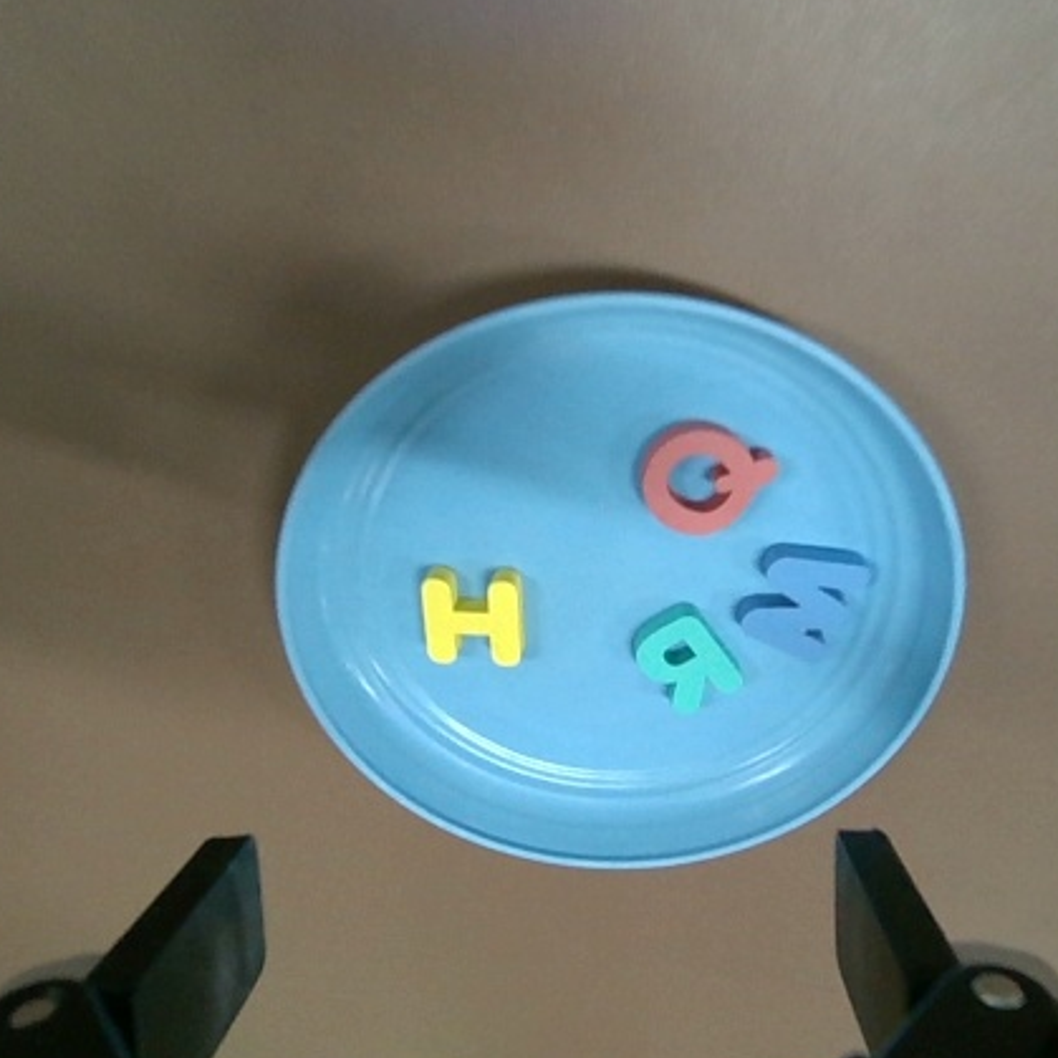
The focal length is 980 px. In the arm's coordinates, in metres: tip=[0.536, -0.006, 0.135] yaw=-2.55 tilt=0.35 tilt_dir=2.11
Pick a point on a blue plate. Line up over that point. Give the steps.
Blue plate: at (488, 458)
Where the gripper would land: (579, 484)
Error right in the image ≈ -0.026 m
Error up in the image ≈ 0.009 m
Image right, in the arm's axes = (cos(yaw), sin(yaw)) = (cos(-2.55), sin(-2.55)) = (-0.830, -0.558)
Image up, in the arm's axes = (-sin(yaw), cos(yaw)) = (0.558, -0.830)
Move = error right × image right + error up × image up = -0.026 × (-0.830, -0.558) + 0.009 × (0.558, -0.830) = (0.027, 0.007) m
New position = tip + move = (0.536, -0.006) + (0.027, 0.007) = (0.563, 0.001) m
Distance to move = √(0.027² + 0.007²) = 0.028 m
Already lined up (within 0.02 m)? 0.028 ≥ 0.02, so no
